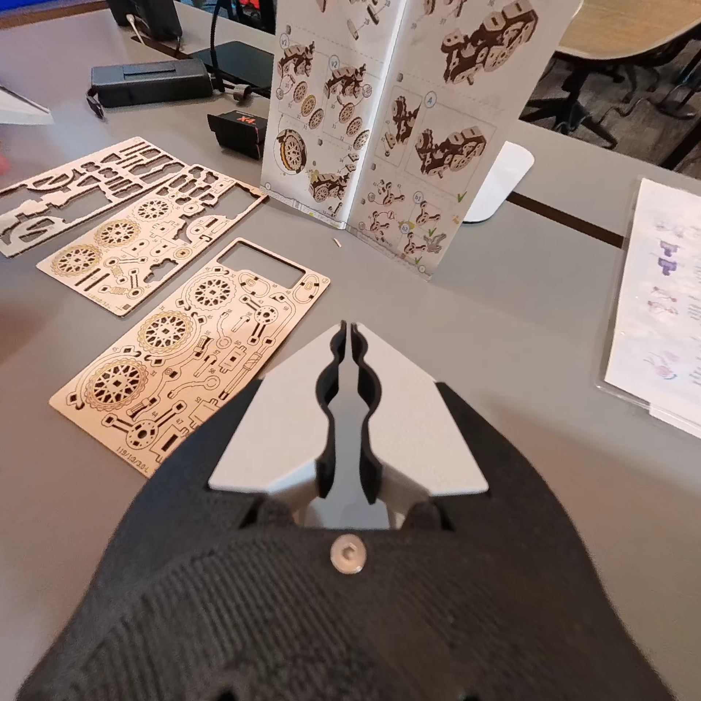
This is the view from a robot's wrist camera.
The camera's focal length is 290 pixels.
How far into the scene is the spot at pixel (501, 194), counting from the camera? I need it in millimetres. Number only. 287
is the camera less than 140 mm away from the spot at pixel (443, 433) Yes.
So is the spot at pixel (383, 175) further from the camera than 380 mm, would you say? No.
